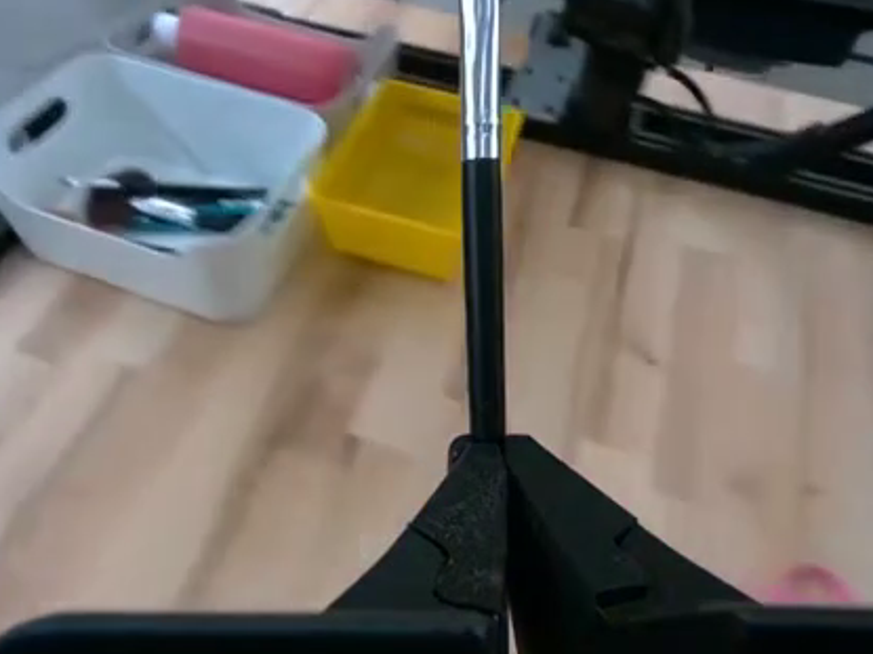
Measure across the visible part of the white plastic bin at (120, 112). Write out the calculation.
Actual span ≈ 16.1 cm
Edge pixels: (103, 281), (174, 69)
Apparent span = √((174 − 103)² + (281 − 69)²) = 224 px
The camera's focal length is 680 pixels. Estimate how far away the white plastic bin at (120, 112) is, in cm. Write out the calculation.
Depth = focal length × actual span ÷ apparent span = 680 × 16.1 ÷ 224 = 48.9 cm
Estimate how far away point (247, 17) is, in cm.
56.1
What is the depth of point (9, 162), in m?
0.445
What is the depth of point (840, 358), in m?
0.469
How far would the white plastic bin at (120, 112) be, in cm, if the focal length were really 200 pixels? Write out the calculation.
Depth = focal length × actual span ÷ apparent span = 200 × 16.1 ÷ 224 = 14.4 cm
